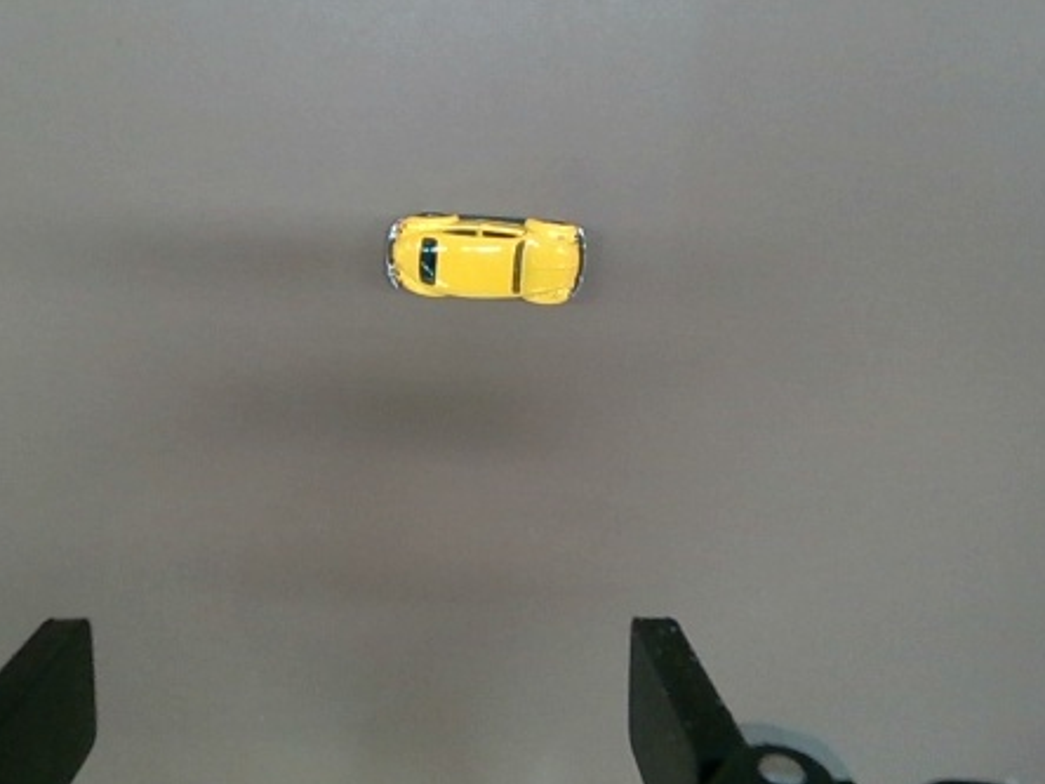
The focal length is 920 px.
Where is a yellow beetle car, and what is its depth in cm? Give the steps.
Position in the image: (443, 253)
Edge pixels: (386, 250), (583, 265)
Span in pixels = √((583 − 386)² + (265 − 250)²) = 198 px
Actual span ≈ 11.1 cm
Distance = focal length × actual span ÷ span in pixels = 920 × 11.1 ÷ 198 = 51.6 cm
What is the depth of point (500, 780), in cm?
62.3
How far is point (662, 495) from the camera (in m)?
0.568
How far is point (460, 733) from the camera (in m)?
0.612
